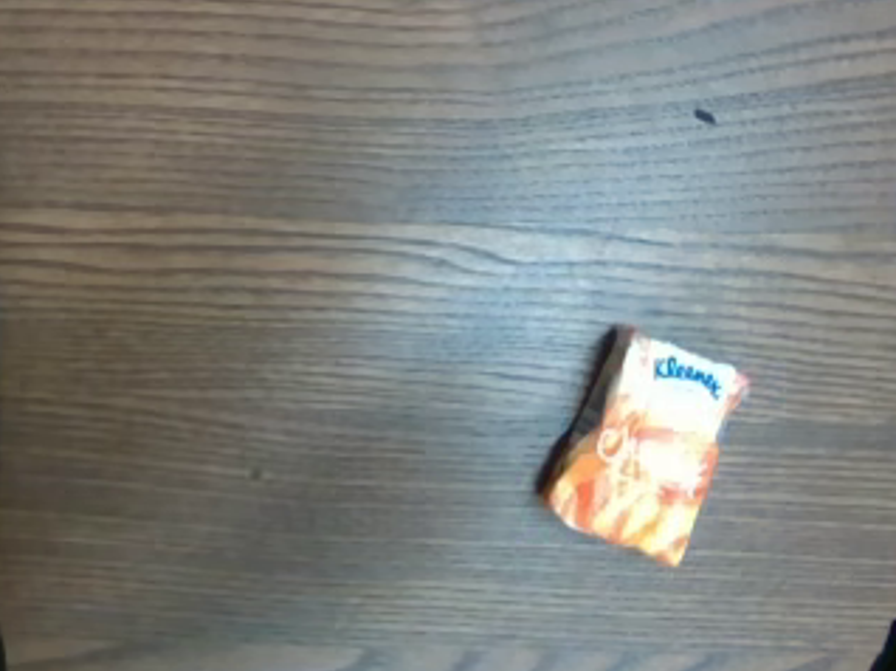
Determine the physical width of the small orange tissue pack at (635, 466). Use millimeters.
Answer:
roughly 49 millimeters
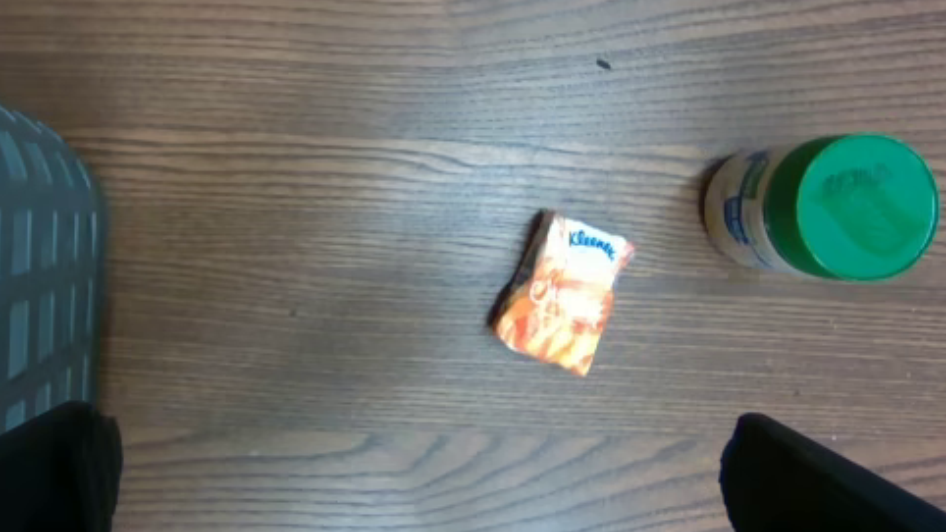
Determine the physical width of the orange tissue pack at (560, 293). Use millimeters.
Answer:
roughly 51 millimeters
